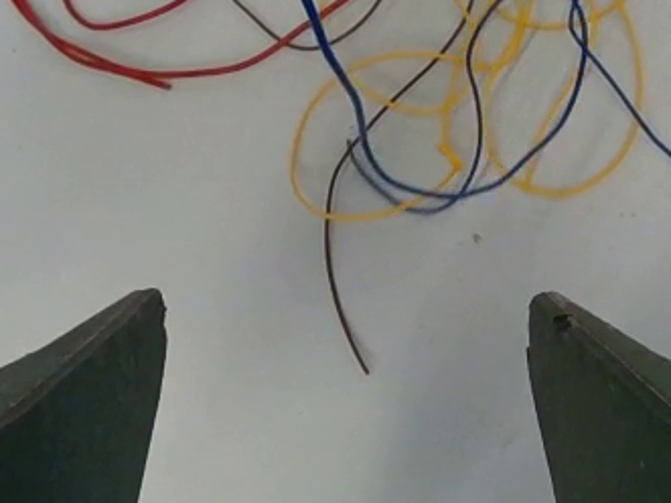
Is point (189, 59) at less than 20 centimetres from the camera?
no

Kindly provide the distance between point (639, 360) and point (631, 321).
20.9 centimetres

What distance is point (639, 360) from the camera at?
10.8 centimetres

